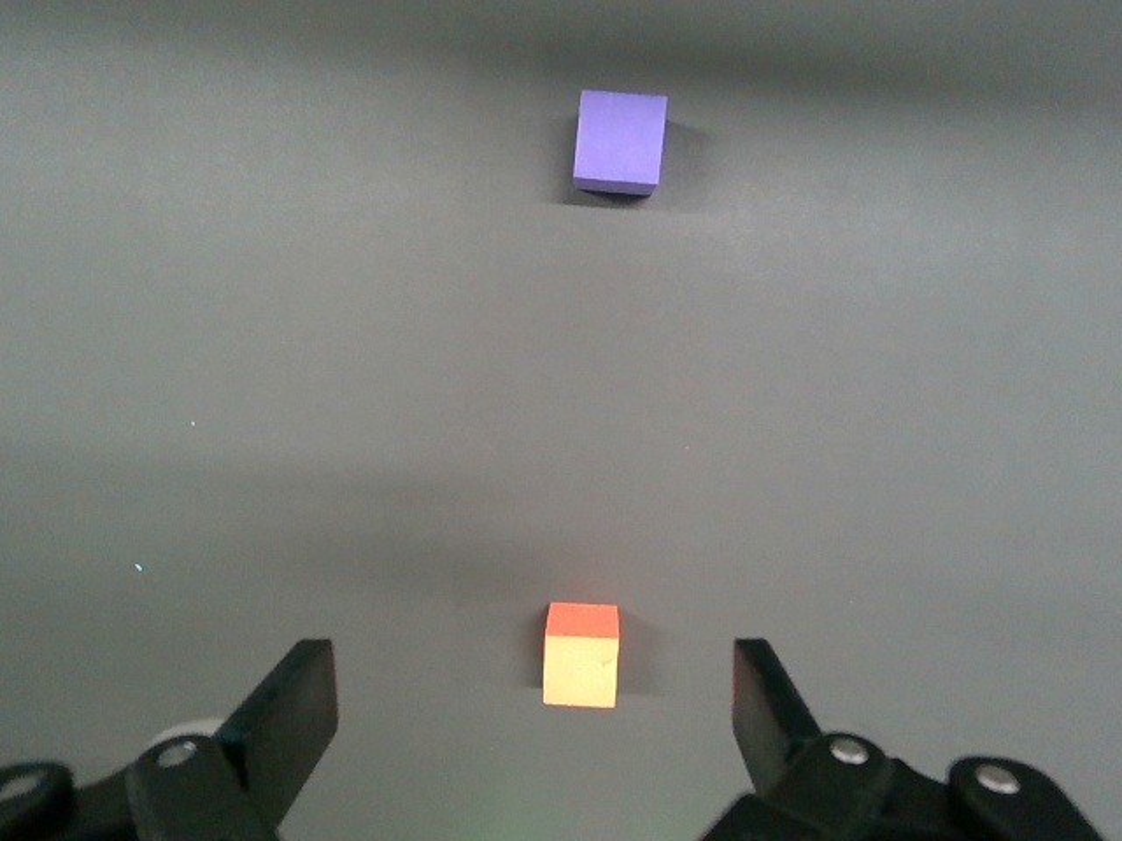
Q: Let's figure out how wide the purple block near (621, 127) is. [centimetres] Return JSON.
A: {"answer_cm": 5.9}
